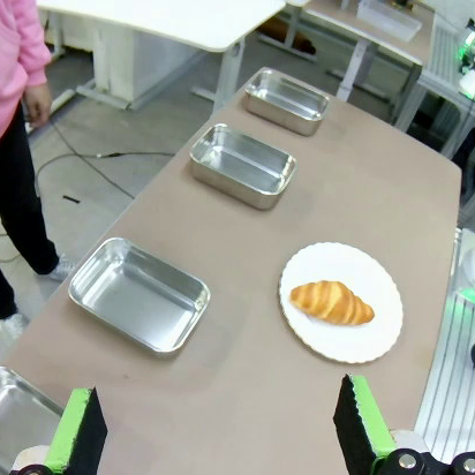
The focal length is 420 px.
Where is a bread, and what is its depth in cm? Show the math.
Position in the image: (331, 301)
Opposite edges: (329, 323), (334, 281)
Size in the image = sqrt((334 - 329)^2 + (323 - 281)^2) = 42 px
True size ≈ 6.6 cm
Distance from the camera = focal length * true size / size in the image = 420 * 6.6 / 42 = 66.0 cm
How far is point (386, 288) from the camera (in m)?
0.682
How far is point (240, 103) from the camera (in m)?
0.912
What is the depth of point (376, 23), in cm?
144.8
